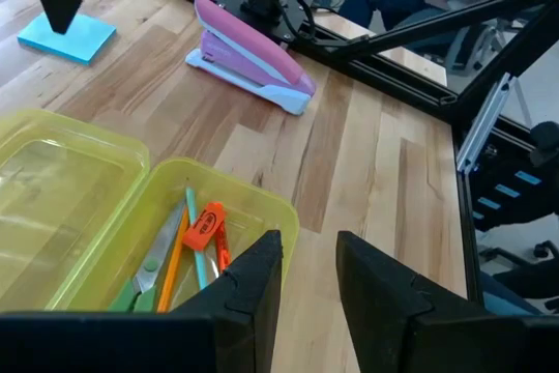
how far to strafe and how far to raise or lower to aim at the red marker at pixel (223,249)
Report lengths in mm. A rough figure will do. Answer: Left: 66 mm, down: 98 mm
From the fingertips, how far forward (along the gripper axis) is the green-handled scissors at pixel (147,275) (mm)? A rough figure will do. Answer: Approx. 136 mm
Operator check: the green-handled scissors at pixel (147,275) left or right of TCP? Answer: Left
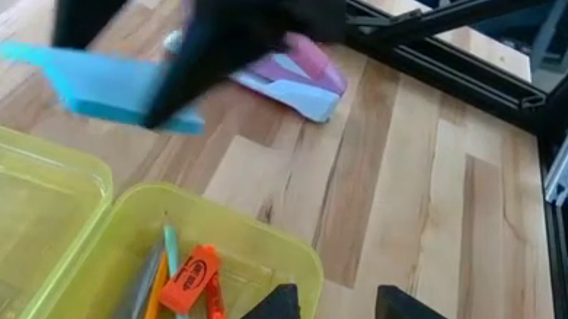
how far to strafe and how far to raise or lower to aim at the red marker at pixel (216,309)
Report lengths in mm. A rough figure will do. Answer: Left: 66 mm, down: 98 mm
From the fingertips, how far forward (along the gripper axis) is the red marker at pixel (216,309) (mm)? A rough figure will do. Answer: Approx. 170 mm
